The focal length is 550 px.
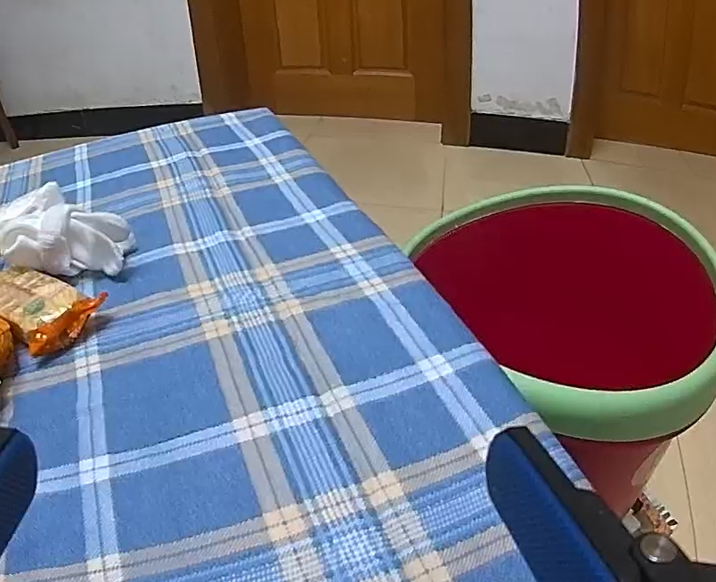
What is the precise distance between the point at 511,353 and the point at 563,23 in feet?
4.825

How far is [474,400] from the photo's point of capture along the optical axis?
0.742 feet

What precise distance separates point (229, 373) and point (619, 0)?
79.61 inches

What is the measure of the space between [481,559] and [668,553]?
110 mm

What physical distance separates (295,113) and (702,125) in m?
1.688

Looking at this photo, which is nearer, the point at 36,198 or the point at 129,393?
the point at 129,393

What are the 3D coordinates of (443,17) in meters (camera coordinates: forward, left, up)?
(1.604, -0.309, 0.876)

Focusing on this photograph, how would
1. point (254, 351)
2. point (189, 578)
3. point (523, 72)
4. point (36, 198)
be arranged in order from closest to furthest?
point (189, 578) < point (254, 351) < point (36, 198) < point (523, 72)

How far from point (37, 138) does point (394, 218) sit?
1.718m

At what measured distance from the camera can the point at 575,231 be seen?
0.434 m

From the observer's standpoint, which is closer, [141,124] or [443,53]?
[443,53]

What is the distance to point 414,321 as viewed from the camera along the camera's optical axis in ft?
0.877

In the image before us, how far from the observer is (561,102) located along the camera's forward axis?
1701 mm

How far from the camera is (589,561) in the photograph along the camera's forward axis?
72 millimetres

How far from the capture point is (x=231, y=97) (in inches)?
76.29

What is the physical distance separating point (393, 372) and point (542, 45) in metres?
1.696

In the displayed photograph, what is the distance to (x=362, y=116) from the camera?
80.94 inches

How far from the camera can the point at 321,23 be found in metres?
1.863

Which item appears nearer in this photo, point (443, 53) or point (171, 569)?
point (171, 569)

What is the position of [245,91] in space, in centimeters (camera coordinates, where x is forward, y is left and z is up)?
(202.8, 42.8, 79.3)

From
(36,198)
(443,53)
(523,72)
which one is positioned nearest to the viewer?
(36,198)

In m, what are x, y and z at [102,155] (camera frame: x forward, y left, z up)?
(0.459, 0.235, 0.128)

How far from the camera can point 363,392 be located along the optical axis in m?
0.231
